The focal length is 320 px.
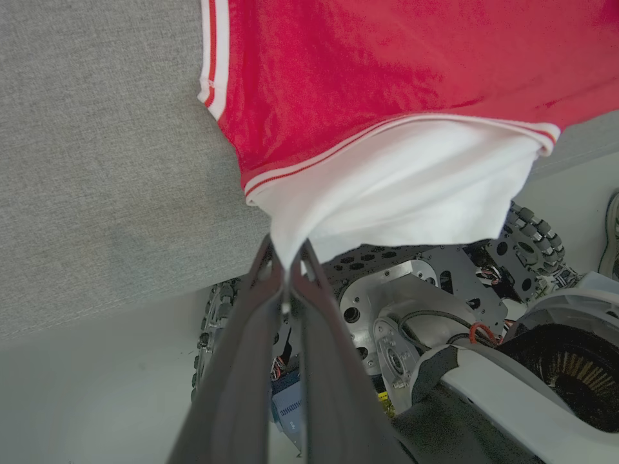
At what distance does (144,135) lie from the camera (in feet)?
0.58

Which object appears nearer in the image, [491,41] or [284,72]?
[284,72]

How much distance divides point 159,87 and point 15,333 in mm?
187

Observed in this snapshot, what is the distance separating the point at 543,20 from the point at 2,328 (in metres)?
0.45

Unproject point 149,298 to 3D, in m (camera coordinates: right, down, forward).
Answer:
(-0.114, 0.048, 0.216)

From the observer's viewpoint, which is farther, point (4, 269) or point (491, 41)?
point (491, 41)

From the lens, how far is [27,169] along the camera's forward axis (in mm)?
162

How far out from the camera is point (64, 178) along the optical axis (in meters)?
0.17

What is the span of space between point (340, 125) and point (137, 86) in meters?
0.12

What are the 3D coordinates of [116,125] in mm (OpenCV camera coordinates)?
(-113, -62, 171)

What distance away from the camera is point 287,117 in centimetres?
19.3

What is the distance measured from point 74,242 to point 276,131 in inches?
5.74

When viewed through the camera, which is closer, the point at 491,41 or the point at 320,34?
the point at 320,34

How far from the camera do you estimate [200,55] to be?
175mm

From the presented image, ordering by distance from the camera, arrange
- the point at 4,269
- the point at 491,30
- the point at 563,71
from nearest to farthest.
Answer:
the point at 4,269 → the point at 491,30 → the point at 563,71

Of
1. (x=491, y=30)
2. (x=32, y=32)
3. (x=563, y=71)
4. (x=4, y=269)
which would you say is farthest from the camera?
(x=563, y=71)

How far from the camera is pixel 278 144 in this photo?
0.19 m

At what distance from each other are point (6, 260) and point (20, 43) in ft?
0.41

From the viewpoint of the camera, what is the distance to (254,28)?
0.18 m

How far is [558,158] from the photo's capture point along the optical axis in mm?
304

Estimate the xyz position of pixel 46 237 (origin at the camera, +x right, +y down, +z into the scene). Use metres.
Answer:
(-0.162, 0.004, 0.176)

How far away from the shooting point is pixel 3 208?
16.3 centimetres

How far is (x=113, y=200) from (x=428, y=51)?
225 mm
